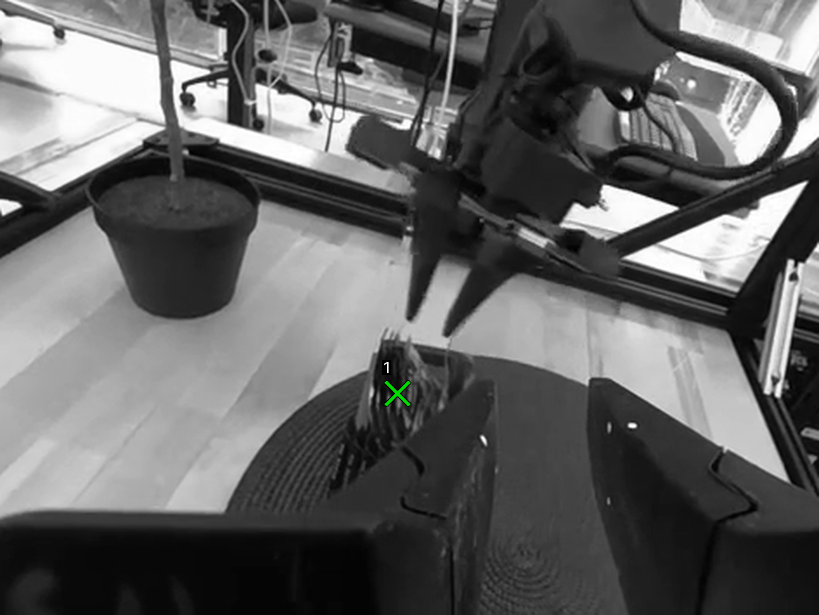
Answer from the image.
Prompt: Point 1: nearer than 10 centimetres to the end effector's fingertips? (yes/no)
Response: no

